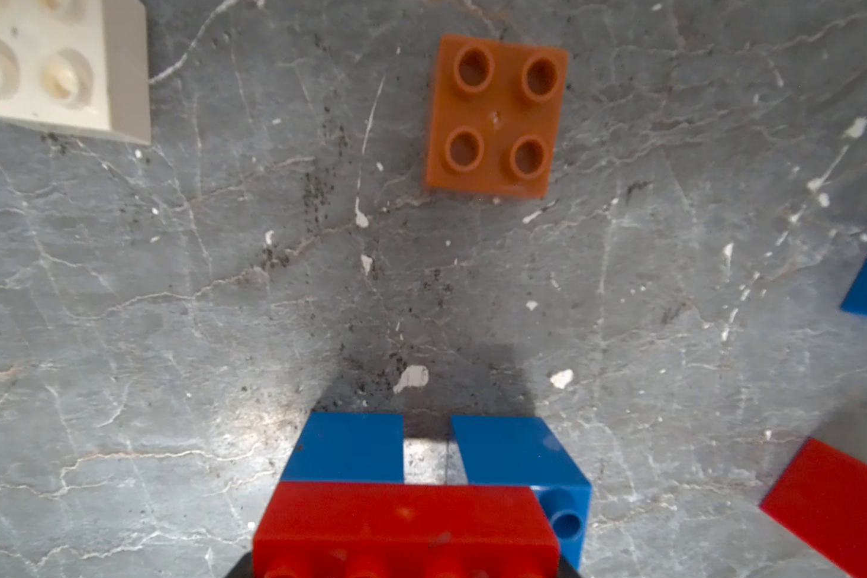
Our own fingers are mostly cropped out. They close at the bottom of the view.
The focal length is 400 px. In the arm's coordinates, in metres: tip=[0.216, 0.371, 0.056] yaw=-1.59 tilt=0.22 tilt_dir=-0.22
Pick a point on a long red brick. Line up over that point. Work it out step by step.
Long red brick: pixel (403, 567)
Spot straight below the gripper: (409, 572)
Error right in the image ~ -0.001 m
Error up in the image ~ 0.011 m
Image right, in the arm's axes = (cos(yaw), sin(yaw)) = (cos(-1.59), sin(-1.59)) = (-0.019, -1.000)
Image up, in the arm's axes = (-sin(yaw), cos(yaw)) = (1.000, -0.019)
Move = error right * image right + error up * image up = -0.001 * (-0.019, -1.000) + 0.011 * (1.000, -0.019) = (0.011, 0.001) m
Target = tip + move = (0.216, 0.371) + (0.011, 0.001) = (0.227, 0.372) m
Length of the move = sqrt(0.011**2 + 0.001**2) = 0.011 m
Lined up already (within 0.02 m)? 0.011 < 0.02, so yes
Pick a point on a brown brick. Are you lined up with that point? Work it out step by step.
Brown brick: pixel (496, 115)
Spot straight below the gripper: (409, 572)
Error right in the image ~ 0.022 m
Error up in the image ~ 0.100 m
Image right, in the arm's axes = (cos(yaw), sin(yaw)) = (cos(-1.59), sin(-1.59)) = (-0.019, -1.000)
Image up, in the arm's axes = (-sin(yaw), cos(yaw)) = (1.000, -0.019)
Move = error right * image right + error up * image up = 0.022 * (-0.019, -1.000) + 0.100 * (1.000, -0.019) = (0.100, -0.024) m
Target = tip + move = (0.216, 0.371) + (0.100, -0.024) = (0.316, 0.347) m
Length of the move = sqrt(0.100**2 + (-0.024)**2) = 0.103 m
Lined up (within 0.02 m)? 0.103 >= 0.02, so no
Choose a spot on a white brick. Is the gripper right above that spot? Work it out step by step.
White brick: pixel (44, 63)
Spot straight below the gripper: (409, 572)
Error right in the image ~ -0.082 m
Error up in the image ~ 0.107 m
Image right, in the arm's axes = (cos(yaw), sin(yaw)) = (cos(-1.59), sin(-1.59)) = (-0.019, -1.000)
Image up, in the arm's axes = (-sin(yaw), cos(yaw)) = (1.000, -0.019)
Move = error right * image right + error up * image up = -0.082 * (-0.019, -1.000) + 0.107 * (1.000, -0.019) = (0.109, 0.080) m
Target = tip + move = (0.216, 0.371) + (0.109, 0.080) = (0.325, 0.451) m
Length of the move = sqrt(0.109**2 + 0.080**2) = 0.135 m
Lined up (within 0.02 m)? 0.135 >= 0.02, so no
